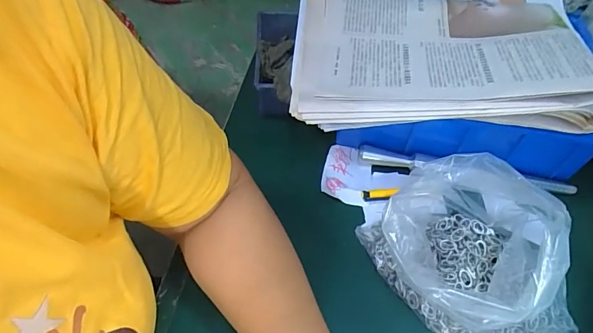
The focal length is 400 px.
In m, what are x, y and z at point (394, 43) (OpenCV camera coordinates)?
(0.104, -0.130, 0.419)

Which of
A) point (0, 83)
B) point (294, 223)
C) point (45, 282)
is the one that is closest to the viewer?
point (0, 83)

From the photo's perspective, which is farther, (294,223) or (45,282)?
(294,223)

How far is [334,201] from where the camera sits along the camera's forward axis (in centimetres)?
41.6

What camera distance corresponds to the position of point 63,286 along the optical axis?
195mm

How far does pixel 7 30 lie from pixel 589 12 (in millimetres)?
1877

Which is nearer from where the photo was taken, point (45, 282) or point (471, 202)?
point (45, 282)

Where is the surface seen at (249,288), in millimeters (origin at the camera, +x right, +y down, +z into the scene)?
(-33, 87, 282)

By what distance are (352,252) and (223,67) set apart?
148.9cm

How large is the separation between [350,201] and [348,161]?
0.05 m

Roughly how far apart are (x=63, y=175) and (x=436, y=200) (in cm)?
31.2

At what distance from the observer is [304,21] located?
0.47 metres

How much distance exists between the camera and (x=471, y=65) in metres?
0.38

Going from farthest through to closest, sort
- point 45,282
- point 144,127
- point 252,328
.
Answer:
point 252,328 > point 144,127 > point 45,282

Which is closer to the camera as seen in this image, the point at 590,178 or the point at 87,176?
the point at 87,176

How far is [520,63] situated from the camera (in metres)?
0.37

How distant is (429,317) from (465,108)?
0.19 metres

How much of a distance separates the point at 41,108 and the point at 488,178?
13.46 inches

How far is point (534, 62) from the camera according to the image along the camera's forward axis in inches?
14.40

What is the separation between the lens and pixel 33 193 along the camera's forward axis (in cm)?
18.0

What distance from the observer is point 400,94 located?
1.193 ft

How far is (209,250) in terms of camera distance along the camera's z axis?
0.29 meters

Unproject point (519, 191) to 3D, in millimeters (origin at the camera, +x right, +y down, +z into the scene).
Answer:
(202, 22, 347)
